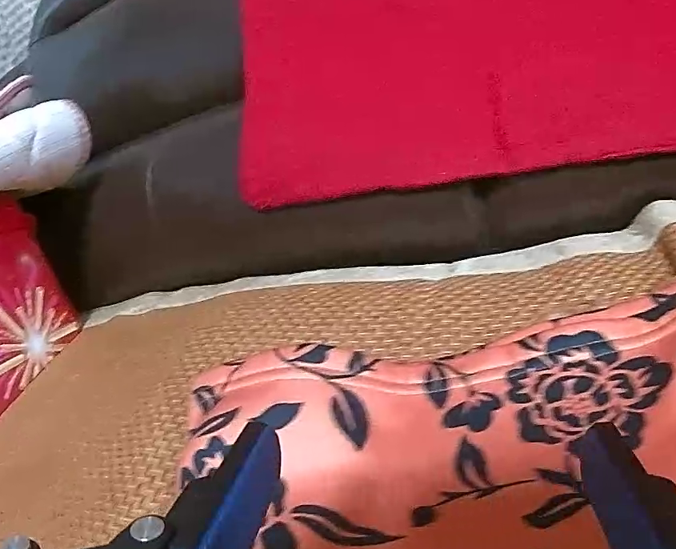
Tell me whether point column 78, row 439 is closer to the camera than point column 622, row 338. No
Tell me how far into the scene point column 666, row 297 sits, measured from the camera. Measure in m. 0.204m
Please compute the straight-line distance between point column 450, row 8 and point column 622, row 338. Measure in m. 0.340m
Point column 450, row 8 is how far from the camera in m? 0.394m
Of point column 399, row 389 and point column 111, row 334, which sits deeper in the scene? Point column 111, row 334
